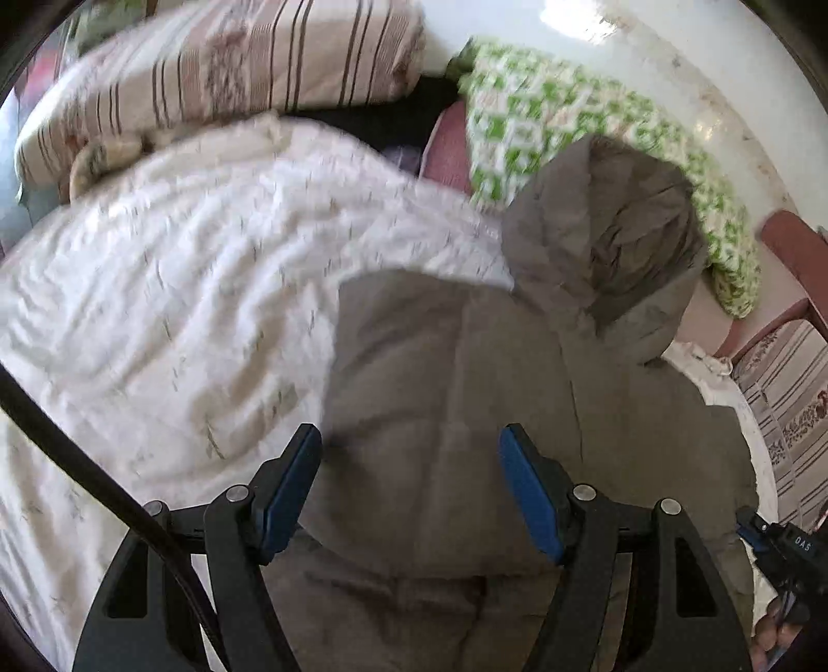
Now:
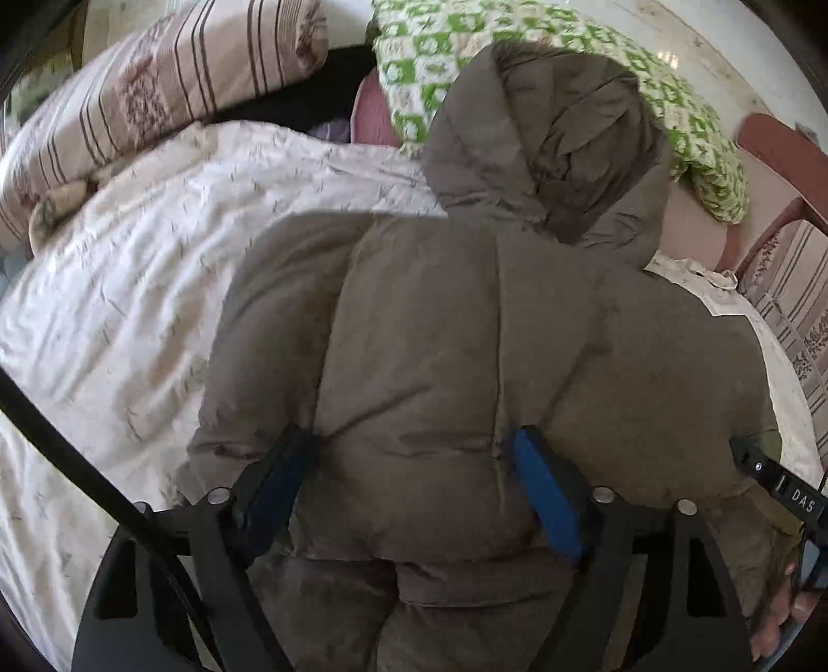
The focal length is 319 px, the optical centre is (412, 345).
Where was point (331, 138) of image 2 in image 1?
[402, 166]
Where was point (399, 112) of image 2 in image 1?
[480, 166]
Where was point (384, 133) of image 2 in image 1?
[457, 176]
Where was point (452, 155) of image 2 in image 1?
[531, 231]
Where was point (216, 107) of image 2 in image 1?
[297, 104]
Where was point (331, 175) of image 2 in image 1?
[403, 209]
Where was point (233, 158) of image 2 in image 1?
[305, 162]
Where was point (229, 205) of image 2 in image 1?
[304, 215]
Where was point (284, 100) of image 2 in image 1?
[363, 113]
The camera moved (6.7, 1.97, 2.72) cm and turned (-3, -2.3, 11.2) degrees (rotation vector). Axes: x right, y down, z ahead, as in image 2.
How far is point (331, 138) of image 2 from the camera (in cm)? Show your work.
In image 1: (402, 166)
Lens distortion: too large to triangulate
Estimated depth ≈ 38.9 cm
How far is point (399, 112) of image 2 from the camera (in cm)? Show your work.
In image 1: (480, 166)
Lens distortion: too large to triangulate
Estimated depth ≈ 29.9 cm
